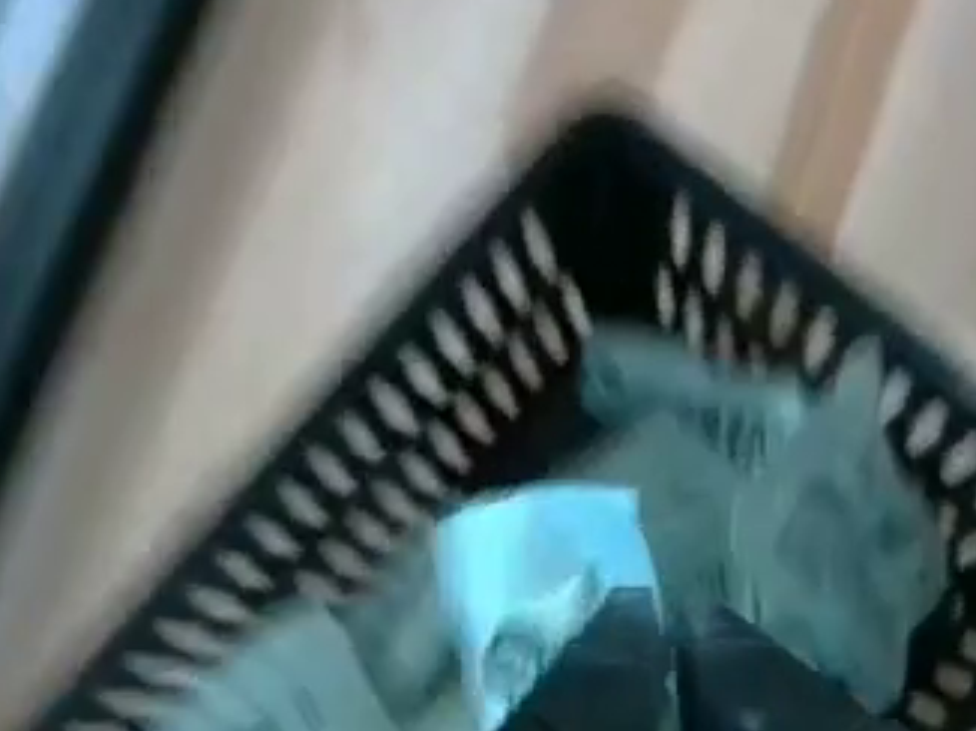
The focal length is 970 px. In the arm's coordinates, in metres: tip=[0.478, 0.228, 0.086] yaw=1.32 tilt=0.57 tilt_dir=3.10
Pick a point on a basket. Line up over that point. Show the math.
Basket: pixel (618, 241)
Where the gripper would land: (698, 660)
Error right in the picture ≈ -0.010 m
Error up in the picture ≈ 0.068 m
Picture right, in the arm's axes = (cos(yaw), sin(yaw)) = (cos(1.32), sin(1.32)) = (0.248, 0.969)
Picture up, in the arm's axes = (-sin(yaw), cos(yaw)) = (-0.969, 0.248)
Move = error right × picture right + error up × picture up = -0.010 × (0.248, 0.969) + 0.068 × (-0.969, 0.248) = (-0.068, 0.007) m
Goal = tip + move = (0.478, 0.228) + (-0.068, 0.007) = (0.410, 0.235) m
Length of the move = √((-0.068)² + 0.007²) = 0.068 m
Already lined up (within 0.02 m)? 0.068 ≥ 0.02, so no
